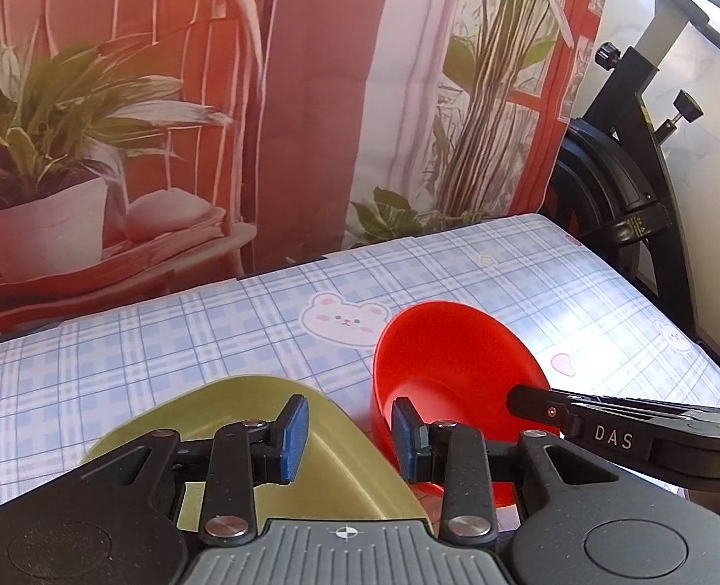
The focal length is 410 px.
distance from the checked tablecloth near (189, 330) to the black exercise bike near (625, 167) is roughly 681 millimeters
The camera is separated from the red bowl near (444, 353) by 237 millimeters.
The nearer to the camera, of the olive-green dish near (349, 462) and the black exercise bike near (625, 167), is the olive-green dish.
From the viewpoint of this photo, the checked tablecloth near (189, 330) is 262 millimeters away.
